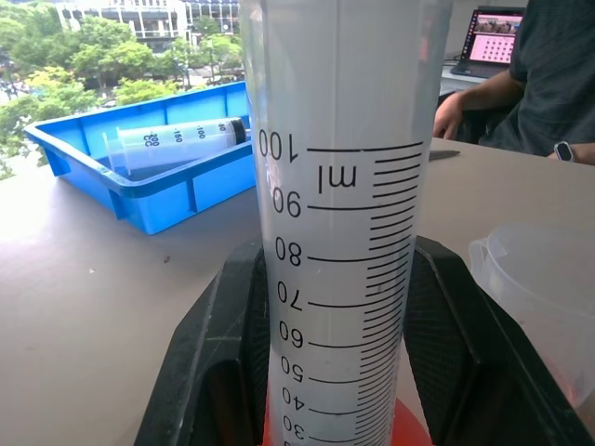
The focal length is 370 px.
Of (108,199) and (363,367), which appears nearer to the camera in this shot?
(363,367)

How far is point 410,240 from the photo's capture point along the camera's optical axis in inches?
2.93

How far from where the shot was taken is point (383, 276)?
0.073m

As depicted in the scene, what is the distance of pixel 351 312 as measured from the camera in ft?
0.246

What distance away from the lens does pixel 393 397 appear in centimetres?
9.6

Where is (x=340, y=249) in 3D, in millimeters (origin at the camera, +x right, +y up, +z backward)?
(8, -4, -68)

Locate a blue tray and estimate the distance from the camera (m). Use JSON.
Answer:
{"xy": [140, 186], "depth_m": 0.285}

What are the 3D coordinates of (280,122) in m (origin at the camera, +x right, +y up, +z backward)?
(-0.003, 0.018, -0.063)

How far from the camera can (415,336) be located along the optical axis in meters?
0.083

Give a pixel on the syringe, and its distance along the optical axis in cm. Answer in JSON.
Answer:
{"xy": [344, 186], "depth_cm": 6.3}

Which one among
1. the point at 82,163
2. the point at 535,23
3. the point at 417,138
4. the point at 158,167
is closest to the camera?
the point at 417,138

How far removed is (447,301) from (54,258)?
306mm

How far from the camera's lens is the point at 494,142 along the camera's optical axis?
2.816 ft

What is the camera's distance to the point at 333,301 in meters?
0.074

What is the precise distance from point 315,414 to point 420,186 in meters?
0.059

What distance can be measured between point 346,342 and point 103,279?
0.238 m

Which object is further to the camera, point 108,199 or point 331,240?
point 108,199

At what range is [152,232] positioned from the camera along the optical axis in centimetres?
31.4

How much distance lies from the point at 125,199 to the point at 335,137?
28.9cm
